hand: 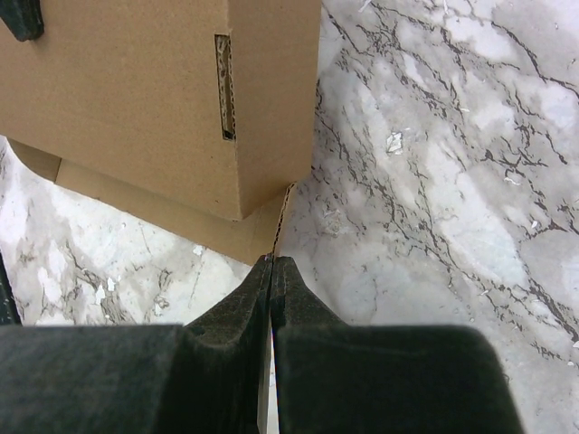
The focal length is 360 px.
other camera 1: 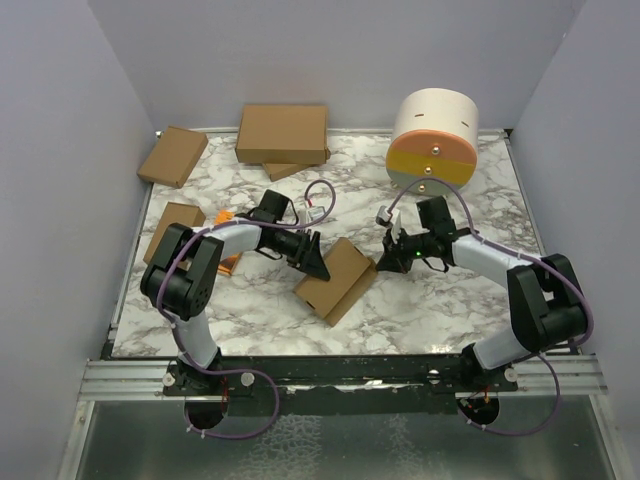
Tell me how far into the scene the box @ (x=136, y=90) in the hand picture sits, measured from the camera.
0.124 meters

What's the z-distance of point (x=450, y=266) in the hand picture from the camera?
0.168 meters

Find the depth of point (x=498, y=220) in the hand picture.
0.163 meters

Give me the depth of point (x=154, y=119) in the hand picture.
0.125 meters

